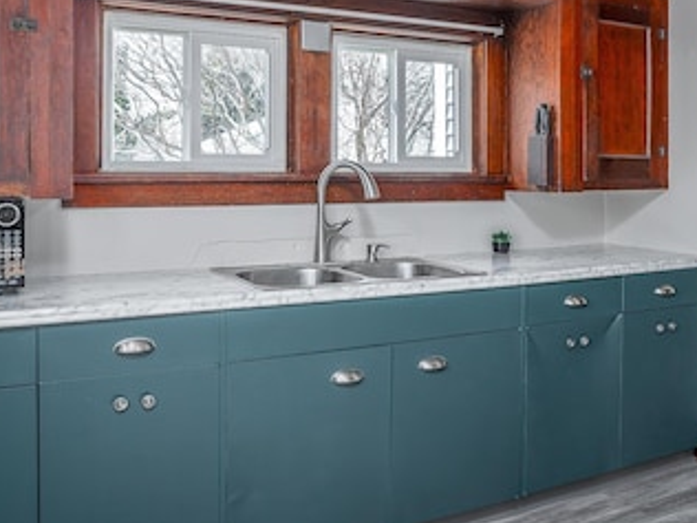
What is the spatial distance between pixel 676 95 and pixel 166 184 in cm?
223

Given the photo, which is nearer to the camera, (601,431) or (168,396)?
(168,396)

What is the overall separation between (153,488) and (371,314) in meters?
0.79

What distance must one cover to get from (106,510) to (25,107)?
1.12 meters

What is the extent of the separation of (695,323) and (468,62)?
59.0 inches

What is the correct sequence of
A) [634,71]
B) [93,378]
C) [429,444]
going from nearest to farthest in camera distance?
[93,378], [429,444], [634,71]

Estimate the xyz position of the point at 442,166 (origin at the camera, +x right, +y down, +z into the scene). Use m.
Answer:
(0.42, -0.42, 3.28)

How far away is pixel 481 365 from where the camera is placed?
2.64 metres

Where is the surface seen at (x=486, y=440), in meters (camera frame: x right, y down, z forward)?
(0.49, 0.62, 2.68)

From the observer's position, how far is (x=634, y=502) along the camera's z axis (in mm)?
2916

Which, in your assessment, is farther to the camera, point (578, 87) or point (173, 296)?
point (578, 87)

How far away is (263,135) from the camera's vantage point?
2938 mm

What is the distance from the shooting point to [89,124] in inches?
104

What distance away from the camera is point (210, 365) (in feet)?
7.31

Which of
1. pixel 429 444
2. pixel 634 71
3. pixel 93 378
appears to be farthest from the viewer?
pixel 634 71

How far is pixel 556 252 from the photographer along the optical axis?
11.0 feet

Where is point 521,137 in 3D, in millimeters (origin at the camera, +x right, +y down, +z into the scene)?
(764, -543, 3218)

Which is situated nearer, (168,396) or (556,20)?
(168,396)

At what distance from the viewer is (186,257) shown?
279 centimetres

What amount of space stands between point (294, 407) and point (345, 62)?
56.6 inches

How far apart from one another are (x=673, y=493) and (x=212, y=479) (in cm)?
183

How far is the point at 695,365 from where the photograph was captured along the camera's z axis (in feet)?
10.4

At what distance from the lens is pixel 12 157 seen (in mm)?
2153
